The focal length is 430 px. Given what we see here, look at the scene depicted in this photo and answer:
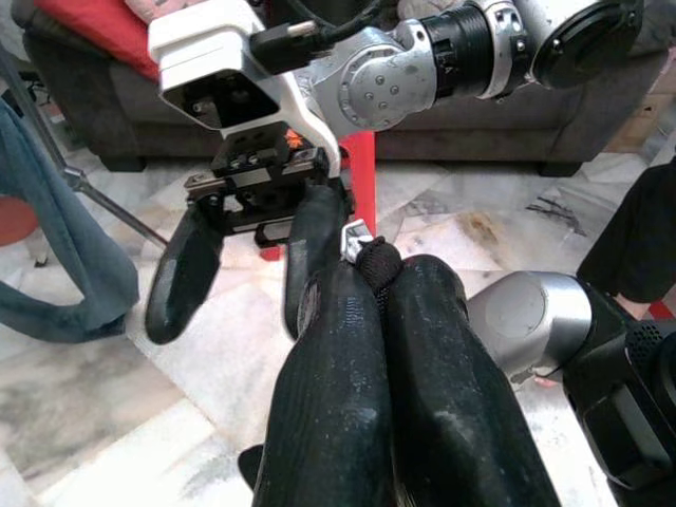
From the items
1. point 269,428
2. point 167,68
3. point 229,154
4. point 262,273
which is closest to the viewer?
point 269,428

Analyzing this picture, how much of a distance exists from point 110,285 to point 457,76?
82.5 centimetres

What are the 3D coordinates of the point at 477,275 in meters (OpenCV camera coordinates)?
(0.382, 0.062, 1.219)

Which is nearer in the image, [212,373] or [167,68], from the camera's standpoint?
[167,68]

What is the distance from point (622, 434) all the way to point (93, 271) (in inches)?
33.90

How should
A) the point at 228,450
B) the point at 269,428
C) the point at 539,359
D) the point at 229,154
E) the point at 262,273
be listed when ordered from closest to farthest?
the point at 269,428
the point at 229,154
the point at 539,359
the point at 228,450
the point at 262,273

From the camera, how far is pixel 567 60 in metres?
0.257

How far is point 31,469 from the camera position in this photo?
0.878m

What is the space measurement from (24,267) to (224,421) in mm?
755

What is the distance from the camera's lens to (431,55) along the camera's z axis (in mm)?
264

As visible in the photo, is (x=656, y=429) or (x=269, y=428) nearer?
(x=269, y=428)

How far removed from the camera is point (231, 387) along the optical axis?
0.978 metres

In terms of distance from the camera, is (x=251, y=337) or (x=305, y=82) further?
(x=251, y=337)

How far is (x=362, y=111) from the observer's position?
28.6cm

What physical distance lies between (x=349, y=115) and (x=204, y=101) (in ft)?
0.424

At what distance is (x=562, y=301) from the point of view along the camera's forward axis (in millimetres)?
323

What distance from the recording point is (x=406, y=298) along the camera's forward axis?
0.077 meters

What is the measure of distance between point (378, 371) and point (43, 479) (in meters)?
1.101

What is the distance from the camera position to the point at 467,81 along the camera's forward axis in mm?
276

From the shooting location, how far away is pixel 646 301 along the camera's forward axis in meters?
0.883

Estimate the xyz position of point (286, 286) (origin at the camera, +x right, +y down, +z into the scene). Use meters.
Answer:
(-0.022, 0.013, 0.169)

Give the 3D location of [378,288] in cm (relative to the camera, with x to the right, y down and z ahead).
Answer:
(0.7, 0.7, 8.6)

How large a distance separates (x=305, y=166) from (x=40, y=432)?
3.420 ft
